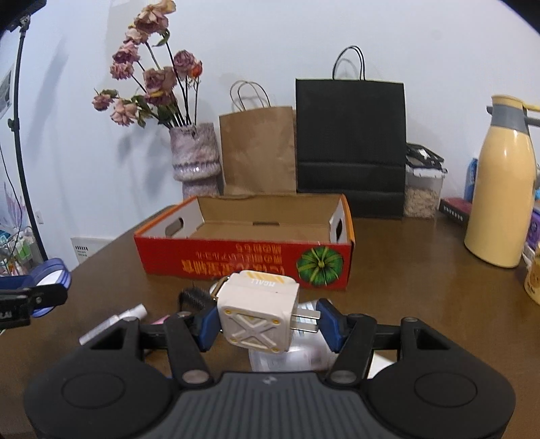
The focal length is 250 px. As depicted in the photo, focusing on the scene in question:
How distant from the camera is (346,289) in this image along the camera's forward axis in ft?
1.057

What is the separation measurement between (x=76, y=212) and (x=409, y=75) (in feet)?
4.685

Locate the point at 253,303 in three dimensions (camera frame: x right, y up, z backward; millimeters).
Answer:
(-9, -30, -123)

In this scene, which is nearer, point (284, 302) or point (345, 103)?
point (284, 302)

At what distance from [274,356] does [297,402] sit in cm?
15.1

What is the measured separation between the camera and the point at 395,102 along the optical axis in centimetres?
43.6

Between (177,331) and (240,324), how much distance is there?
50mm

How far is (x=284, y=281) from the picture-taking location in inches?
5.41

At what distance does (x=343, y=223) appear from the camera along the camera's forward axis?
0.390 metres

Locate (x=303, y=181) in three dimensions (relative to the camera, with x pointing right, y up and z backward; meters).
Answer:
(0.076, 0.144, -0.566)

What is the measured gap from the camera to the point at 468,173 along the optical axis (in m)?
0.537

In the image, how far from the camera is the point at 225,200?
1.781 feet

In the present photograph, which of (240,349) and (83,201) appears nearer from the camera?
(240,349)

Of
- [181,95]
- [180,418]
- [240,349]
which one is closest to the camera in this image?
[180,418]

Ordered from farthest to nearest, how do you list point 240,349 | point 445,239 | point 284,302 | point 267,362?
point 445,239 → point 240,349 → point 267,362 → point 284,302

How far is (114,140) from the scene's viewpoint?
0.742m

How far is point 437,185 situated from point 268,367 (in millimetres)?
565

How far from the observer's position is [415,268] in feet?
1.148

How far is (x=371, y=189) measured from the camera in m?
0.533

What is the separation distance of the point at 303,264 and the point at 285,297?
186mm

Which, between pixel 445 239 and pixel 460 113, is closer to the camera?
pixel 445 239

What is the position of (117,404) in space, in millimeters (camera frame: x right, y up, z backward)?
(-34, -35, -39)

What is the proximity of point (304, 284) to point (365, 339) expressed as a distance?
251 millimetres
